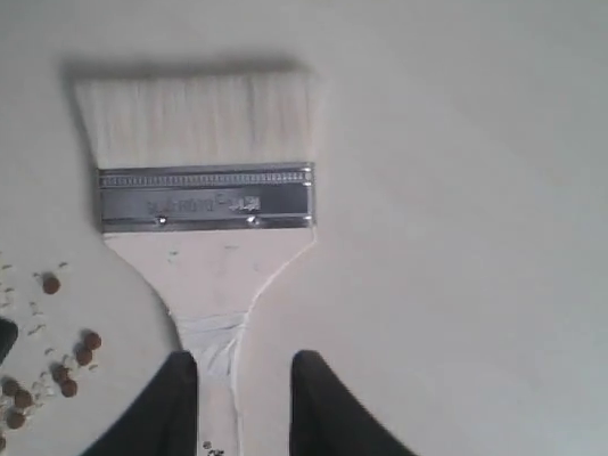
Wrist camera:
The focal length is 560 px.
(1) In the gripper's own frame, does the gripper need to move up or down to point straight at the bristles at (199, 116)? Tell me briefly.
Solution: Shift up.
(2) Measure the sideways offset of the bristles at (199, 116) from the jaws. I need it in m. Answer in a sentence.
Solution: The arm's lateral step to align the jaws with the bristles at (199, 116) is 0.017 m left.
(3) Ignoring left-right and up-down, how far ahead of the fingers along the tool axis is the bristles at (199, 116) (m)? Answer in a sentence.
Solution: In the gripper's forward direction, the gap from the tips to the bristles at (199, 116) measures 0.158 m.
